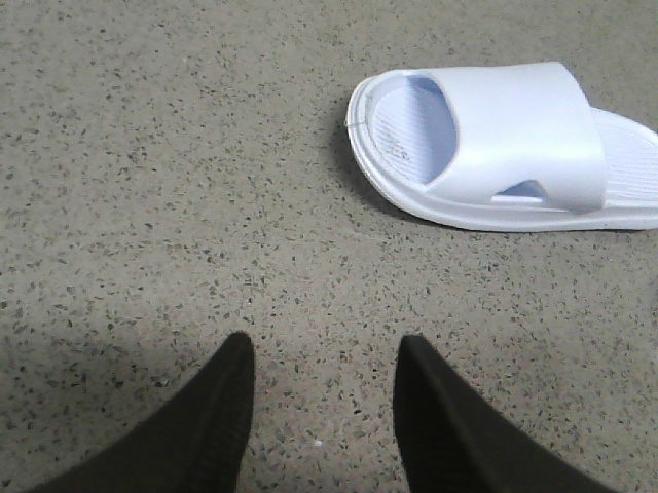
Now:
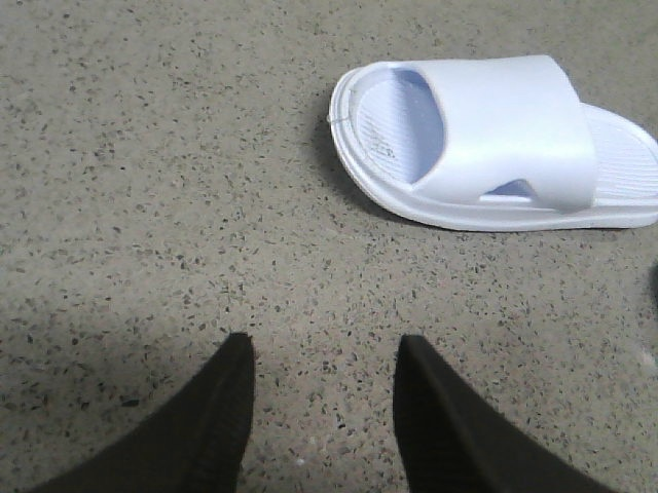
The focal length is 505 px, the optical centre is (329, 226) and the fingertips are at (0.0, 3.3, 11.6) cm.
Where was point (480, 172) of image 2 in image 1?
[492, 173]
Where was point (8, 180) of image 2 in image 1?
[51, 179]
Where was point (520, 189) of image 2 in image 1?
[531, 190]
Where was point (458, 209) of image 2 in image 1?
[471, 209]
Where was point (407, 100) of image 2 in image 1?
[422, 105]
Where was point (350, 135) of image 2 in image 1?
[366, 138]
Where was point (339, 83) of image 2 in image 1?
[356, 90]
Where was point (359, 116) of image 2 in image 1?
[374, 120]
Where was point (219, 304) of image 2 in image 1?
[242, 295]
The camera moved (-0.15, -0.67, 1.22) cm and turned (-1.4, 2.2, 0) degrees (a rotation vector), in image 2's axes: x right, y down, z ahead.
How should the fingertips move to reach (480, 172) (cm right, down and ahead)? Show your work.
In image 1: (492, 173)
Lens distortion: small
Without the rotation = (492, 173) rotated by (1.4, -2.2, 0) degrees = (471, 161)
Disparity in y = 161 - 172 = -11 px
Pixels from centre = 161 - 226 = -65 px
Depth = (focal length * move down - pixels from centre * move ahead) / disparity = (505 * (-0.67) - (-65) * 1.22) / (-11) = (-338.35 - (-79.3)) / (-11) = -259.05 / (-11) = 23.6 cm
Right of the camera = (x - centre x) * depth / focal length = (480 - 329) * 23.6 / 505 = 7.1 cm
Down from the camera = (y - centre y) * depth / focal length = (172 - 226) * 23.6 / 505 = -2.5 cm
From the fingertips = (right, down, depth) - fingertips = (7.1, -2.5, 23.6) - (0.0, 3.3, 11.6) = (7.1, -5.8, 12.0) cm
Is that point where the fingertips would close? no
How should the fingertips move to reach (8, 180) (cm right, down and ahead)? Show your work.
In image 1: (51, 179)
Lens distortion: small
Without the rotation = (51, 179) rotated by (1.4, -2.2, 0) degrees = (24, 165)
Disparity in x = 24 - 8 = 16 px
Pixels from centre = 24 - 329 = -305 px
Depth = (focal length * move right - pixels from centre * move ahead) / disparity = (505 * (-0.15) - (-305) * 1.22) / 16 = (-75.75 - (-372.1)) / 16 = 296.35 / 16 = 18.5 cm
Right of the camera ≈ -11.6 cm
Down from the camera ≈ -1.7 cm
From the fingertips = (right, down, depth) - fingertips = (-11.6, -1.7, 18.5) - (0.0, 3.3, 11.6) = (-11.6, -5.0, 6.9) cm
Is that point where the fingertips would close? no
